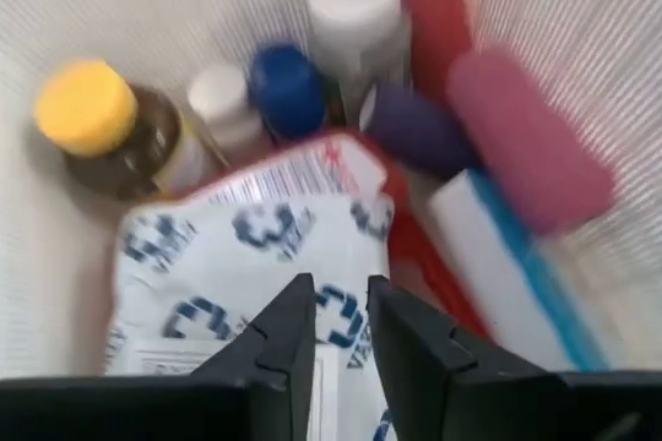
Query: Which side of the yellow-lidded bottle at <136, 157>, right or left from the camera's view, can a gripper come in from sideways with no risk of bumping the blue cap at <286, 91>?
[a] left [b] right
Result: [a]
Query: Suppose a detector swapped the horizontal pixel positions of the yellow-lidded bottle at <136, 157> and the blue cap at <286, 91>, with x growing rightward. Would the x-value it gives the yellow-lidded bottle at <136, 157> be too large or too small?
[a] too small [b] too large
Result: [b]
